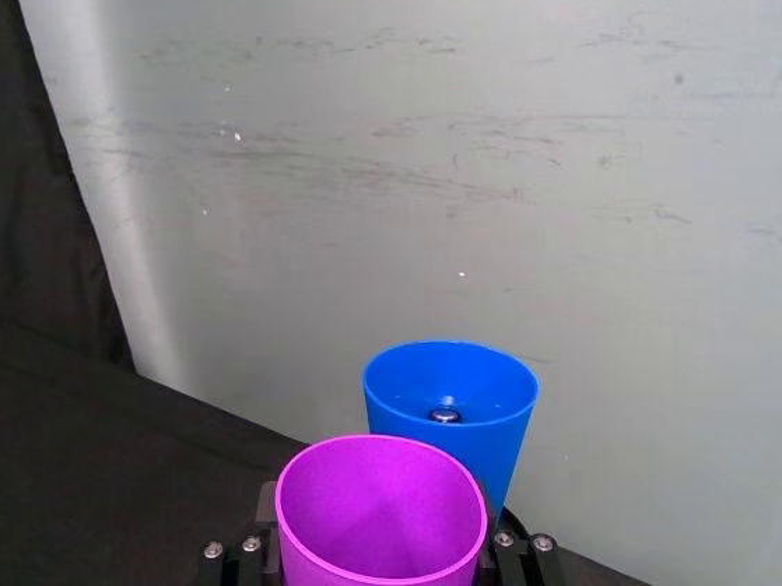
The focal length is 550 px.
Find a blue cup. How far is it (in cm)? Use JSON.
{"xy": [460, 397], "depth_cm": 23.1}
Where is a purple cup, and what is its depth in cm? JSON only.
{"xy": [382, 513], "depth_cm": 14.5}
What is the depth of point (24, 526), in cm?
38.2
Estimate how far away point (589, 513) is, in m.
0.681
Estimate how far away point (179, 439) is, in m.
0.457
